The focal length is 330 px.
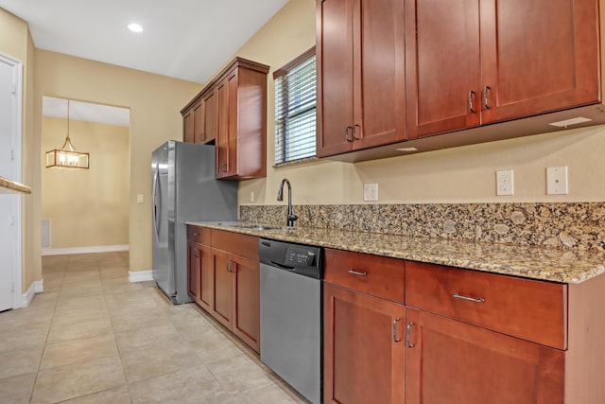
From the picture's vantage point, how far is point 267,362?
2043mm

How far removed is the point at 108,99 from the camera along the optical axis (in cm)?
449

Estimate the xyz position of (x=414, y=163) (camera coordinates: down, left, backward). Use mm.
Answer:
(-225, -649, -1933)

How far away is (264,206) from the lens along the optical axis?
3.42 metres

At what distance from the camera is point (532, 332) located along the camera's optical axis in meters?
0.89

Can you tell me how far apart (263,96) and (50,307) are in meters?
3.09

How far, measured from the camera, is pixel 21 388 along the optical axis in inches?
75.5

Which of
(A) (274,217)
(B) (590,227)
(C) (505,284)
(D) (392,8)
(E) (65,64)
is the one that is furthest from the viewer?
(E) (65,64)

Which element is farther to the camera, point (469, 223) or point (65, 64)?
point (65, 64)

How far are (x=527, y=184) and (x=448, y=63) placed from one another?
622mm

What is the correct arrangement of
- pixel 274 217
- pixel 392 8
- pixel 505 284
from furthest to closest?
pixel 274 217, pixel 392 8, pixel 505 284

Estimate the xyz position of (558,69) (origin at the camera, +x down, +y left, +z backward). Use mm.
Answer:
(-437, -845, -1103)

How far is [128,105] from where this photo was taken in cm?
463

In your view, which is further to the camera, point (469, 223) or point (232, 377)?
point (232, 377)

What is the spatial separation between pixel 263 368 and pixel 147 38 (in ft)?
12.1

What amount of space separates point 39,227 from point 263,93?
10.5 feet

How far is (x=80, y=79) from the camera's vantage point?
432 centimetres

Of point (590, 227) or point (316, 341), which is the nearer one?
point (590, 227)

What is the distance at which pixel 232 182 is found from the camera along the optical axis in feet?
13.0

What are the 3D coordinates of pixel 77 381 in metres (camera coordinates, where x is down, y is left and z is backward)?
(1.08, 1.35, -2.00)

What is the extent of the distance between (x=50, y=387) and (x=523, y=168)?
2755mm

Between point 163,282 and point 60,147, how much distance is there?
4.92 m

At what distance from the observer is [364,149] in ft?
5.99
